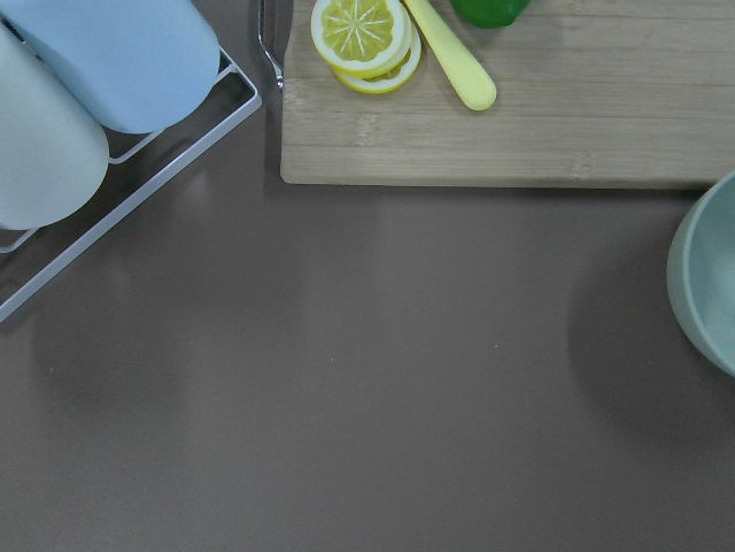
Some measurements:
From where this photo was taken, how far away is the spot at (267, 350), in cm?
33.8 cm
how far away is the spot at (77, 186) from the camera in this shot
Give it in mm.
254 mm
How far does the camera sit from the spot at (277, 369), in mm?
336 mm
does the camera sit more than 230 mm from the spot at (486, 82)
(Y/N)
Y
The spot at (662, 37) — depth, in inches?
13.6 in
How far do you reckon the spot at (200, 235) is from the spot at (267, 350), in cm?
8.6 cm
